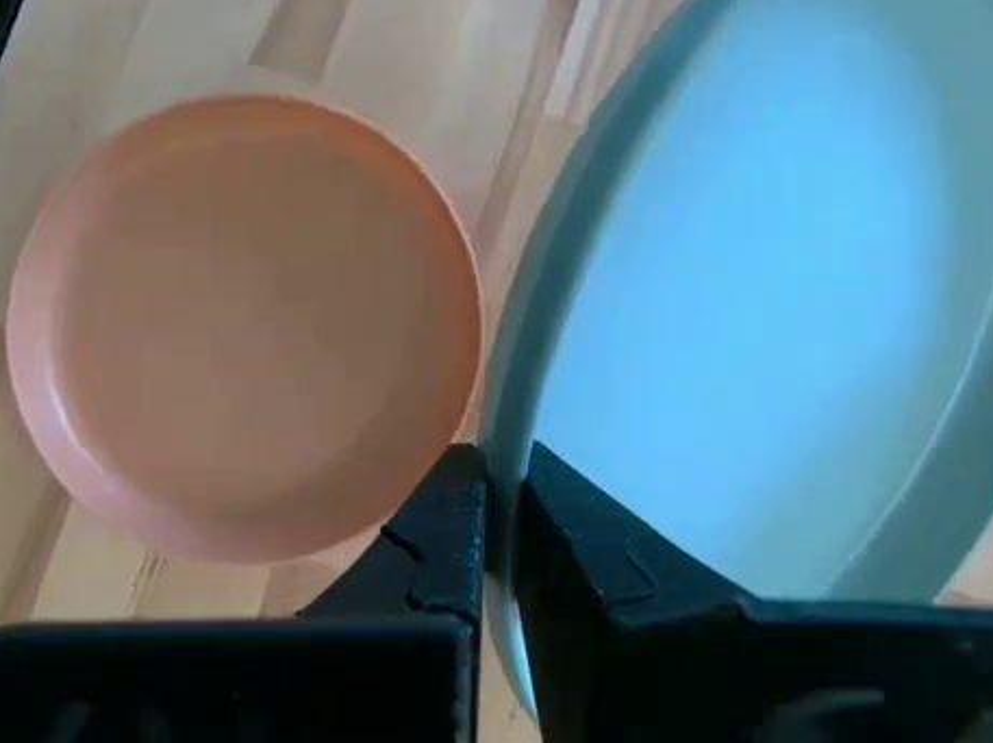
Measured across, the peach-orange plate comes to 19 cm.
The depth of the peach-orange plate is 29 cm.
